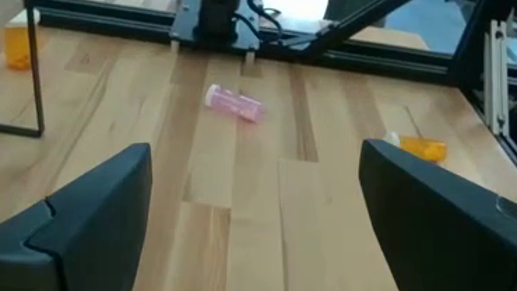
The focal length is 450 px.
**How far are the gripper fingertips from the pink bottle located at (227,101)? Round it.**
The gap from the gripper tips to the pink bottle located at (227,101) is around 42 centimetres.

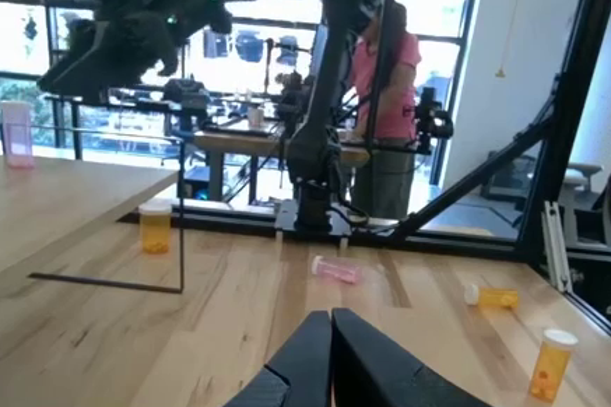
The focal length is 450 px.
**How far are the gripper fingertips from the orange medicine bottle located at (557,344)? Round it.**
The gap from the gripper tips to the orange medicine bottle located at (557,344) is around 36 centimetres.

